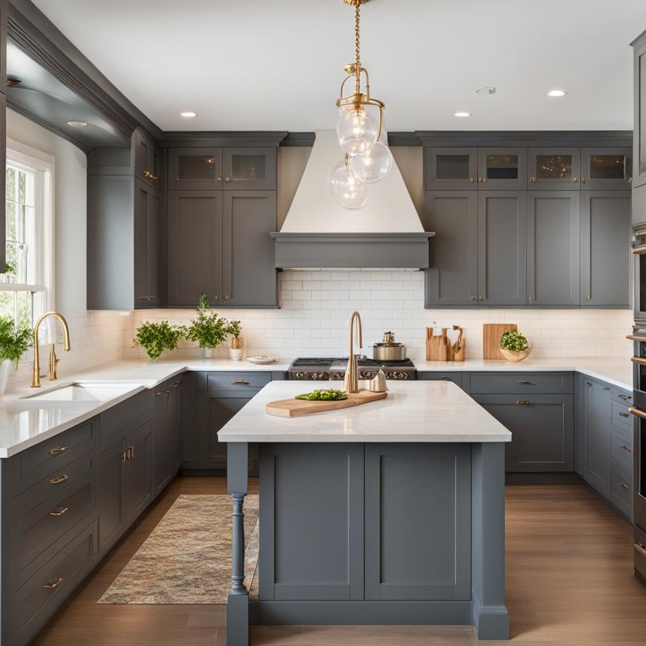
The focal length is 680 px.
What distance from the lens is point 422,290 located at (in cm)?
589

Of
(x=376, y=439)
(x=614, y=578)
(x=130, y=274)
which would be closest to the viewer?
(x=376, y=439)

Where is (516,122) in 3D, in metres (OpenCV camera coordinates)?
(1.49, -1.54, 5.21)

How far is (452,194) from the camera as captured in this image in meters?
5.55

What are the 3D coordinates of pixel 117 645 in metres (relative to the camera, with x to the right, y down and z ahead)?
(-0.85, 1.33, 2.82)

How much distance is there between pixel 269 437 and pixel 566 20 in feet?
8.07

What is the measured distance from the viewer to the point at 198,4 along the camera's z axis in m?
3.19

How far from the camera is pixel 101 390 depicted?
4.31 meters

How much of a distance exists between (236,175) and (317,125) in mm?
806

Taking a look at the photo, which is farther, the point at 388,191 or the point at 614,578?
the point at 388,191

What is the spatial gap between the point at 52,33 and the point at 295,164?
2.61m

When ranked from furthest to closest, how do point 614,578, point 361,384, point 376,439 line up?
point 361,384
point 614,578
point 376,439

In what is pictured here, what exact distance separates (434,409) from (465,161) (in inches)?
117

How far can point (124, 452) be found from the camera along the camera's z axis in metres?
3.94

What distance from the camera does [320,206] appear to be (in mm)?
5472

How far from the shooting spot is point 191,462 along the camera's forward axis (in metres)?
5.44

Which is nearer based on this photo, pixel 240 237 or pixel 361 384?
pixel 361 384

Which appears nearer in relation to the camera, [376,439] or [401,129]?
[376,439]

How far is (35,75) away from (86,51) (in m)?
0.38

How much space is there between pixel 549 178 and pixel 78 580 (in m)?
4.47

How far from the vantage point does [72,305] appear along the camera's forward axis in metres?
4.90

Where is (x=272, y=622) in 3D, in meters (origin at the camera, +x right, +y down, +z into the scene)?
(-0.22, 1.30, 2.95)

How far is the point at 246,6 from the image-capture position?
126 inches
